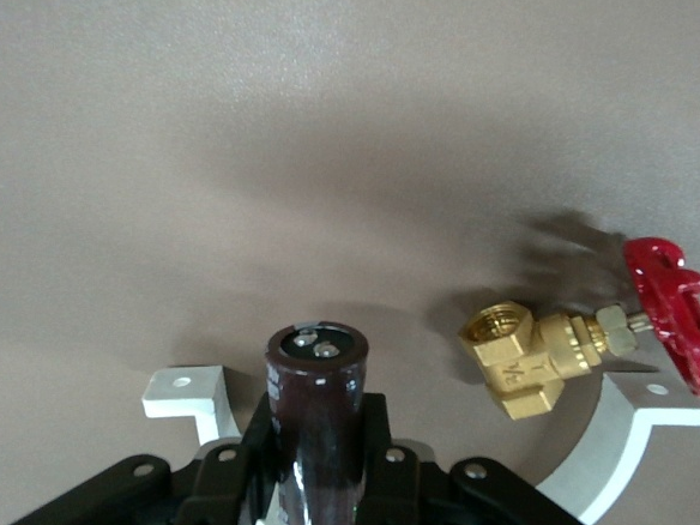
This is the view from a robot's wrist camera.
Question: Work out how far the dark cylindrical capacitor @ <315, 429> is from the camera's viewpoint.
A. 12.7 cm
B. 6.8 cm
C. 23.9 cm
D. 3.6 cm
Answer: A.

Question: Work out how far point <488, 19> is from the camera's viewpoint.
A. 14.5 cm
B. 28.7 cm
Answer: A.

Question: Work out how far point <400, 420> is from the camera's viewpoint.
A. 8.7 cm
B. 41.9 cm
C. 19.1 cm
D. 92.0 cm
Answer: C.

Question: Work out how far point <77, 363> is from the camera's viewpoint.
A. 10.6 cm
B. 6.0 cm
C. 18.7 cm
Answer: C.

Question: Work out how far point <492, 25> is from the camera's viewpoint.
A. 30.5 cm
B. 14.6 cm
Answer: B.

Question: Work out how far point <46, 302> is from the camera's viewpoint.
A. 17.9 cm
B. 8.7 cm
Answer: A.

